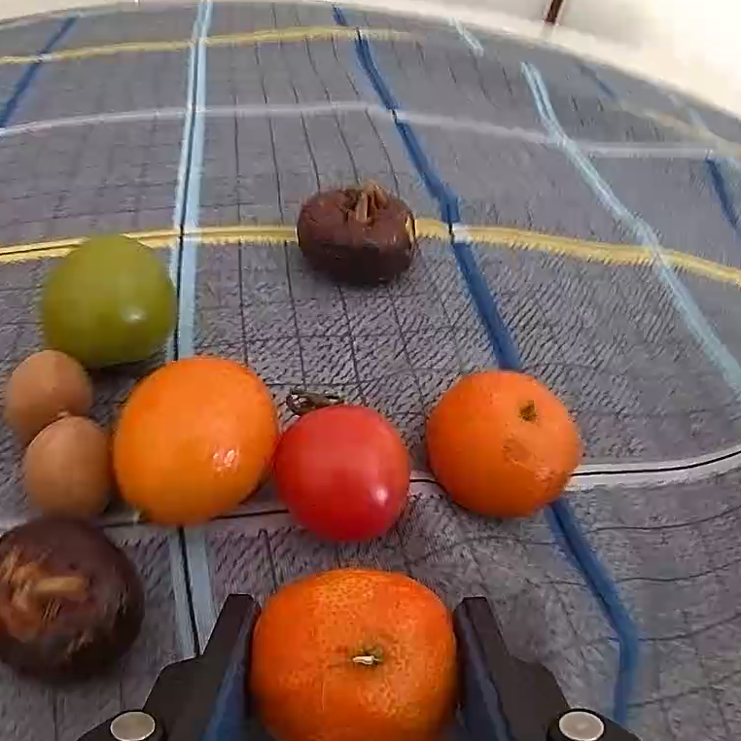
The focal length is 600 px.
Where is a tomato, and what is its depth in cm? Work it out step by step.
Location: (340, 470)
Edges: (272, 474), (409, 474)
Apparent span = 409 - 272 = 137 px
Real span: about 3.0 cm
Depth = focal length * real span / apparent span = 600 * 3.0 / 137 = 13.1 cm
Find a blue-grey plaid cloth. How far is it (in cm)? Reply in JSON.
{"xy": [704, 401], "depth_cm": 19.6}
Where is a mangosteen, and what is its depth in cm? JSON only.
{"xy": [59, 598], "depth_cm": 10.4}
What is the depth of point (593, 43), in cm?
49.1
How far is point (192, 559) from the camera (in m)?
0.14
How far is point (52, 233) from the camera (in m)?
0.19
